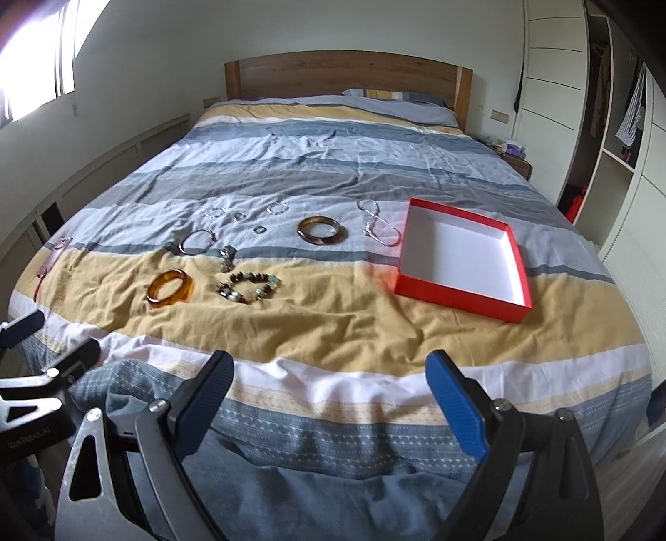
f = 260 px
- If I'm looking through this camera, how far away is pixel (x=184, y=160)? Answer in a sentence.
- Along the camera's viewing axis, pixel (x=184, y=160) is 77.2 cm out.
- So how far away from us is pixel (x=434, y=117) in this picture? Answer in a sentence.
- From the lens, pixel (x=434, y=117) is about 126.9 cm away.
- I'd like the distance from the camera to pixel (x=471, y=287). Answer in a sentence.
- The camera is separated from pixel (x=471, y=287) by 33.8 cm.
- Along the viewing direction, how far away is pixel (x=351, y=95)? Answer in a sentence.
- Pixel (x=351, y=95) has a depth from the camera of 142.9 cm.
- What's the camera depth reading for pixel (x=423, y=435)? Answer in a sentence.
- Looking through the camera, pixel (x=423, y=435) is about 19.0 cm away.
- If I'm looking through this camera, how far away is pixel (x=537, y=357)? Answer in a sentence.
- The range from the camera to pixel (x=537, y=357) is 24.4 cm.
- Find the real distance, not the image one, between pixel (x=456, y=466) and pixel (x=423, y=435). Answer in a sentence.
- The vector from pixel (x=456, y=466) to pixel (x=423, y=435) has a length of 5.1 cm.
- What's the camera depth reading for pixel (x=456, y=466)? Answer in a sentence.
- The estimated depth of pixel (x=456, y=466) from the camera is 16.8 cm.
